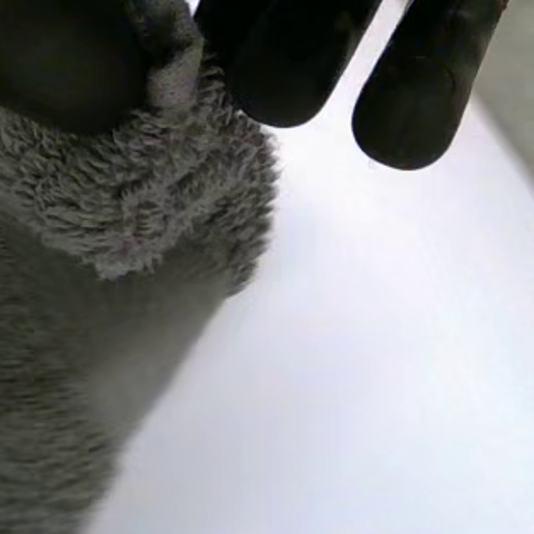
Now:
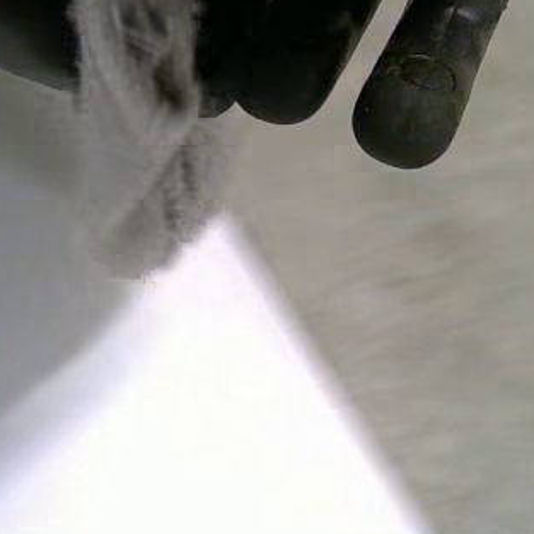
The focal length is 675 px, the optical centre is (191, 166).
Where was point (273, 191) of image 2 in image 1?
out of view
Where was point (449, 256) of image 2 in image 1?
out of view
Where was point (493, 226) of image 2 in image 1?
out of view
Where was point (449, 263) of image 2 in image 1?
out of view
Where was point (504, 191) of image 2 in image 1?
out of view
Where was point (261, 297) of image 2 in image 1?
out of view
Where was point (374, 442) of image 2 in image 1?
out of view
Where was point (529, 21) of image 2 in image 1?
out of view
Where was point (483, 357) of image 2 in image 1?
out of view
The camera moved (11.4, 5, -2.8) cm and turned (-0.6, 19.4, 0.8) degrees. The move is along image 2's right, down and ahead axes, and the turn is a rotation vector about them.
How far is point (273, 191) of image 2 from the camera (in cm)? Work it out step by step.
Match in image 1: out of view, so can't triangulate
Depth ≈ 60.7 cm
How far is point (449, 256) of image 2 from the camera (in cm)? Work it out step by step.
Match in image 1: out of view, so can't triangulate
Depth ≈ 54.6 cm
